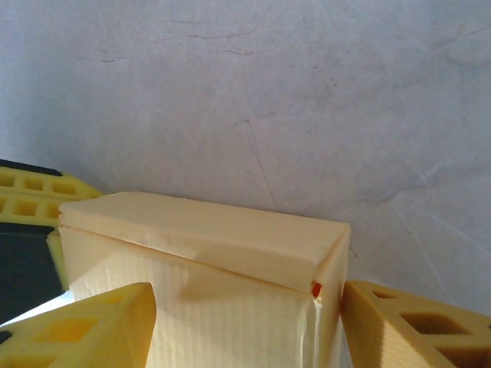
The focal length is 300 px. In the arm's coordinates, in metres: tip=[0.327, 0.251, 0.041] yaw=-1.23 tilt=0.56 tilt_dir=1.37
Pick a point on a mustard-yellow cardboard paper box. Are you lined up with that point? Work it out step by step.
Mustard-yellow cardboard paper box: at (232, 272)
Spot straight below the gripper: (246, 298)
Offset right in the picture ≈ 0.002 m
Offset up in the picture ≈ 0.013 m
Picture right, in the arm's axes = (cos(yaw), sin(yaw)) = (cos(-1.23), sin(-1.23)) = (0.334, -0.942)
Picture up, in the arm's axes = (-sin(yaw), cos(yaw)) = (0.942, 0.334)
Move = offset right · picture right + offset up · picture up = 0.002 · (0.334, -0.942) + 0.013 · (0.942, 0.334) = (0.013, 0.002) m
Target = tip + move = (0.327, 0.251) + (0.013, 0.002) = (0.340, 0.253) m
Length of the move = √(0.013² + 0.002²) = 0.013 m
Lined up (within 0.02 m)? 0.013 < 0.02, so yes
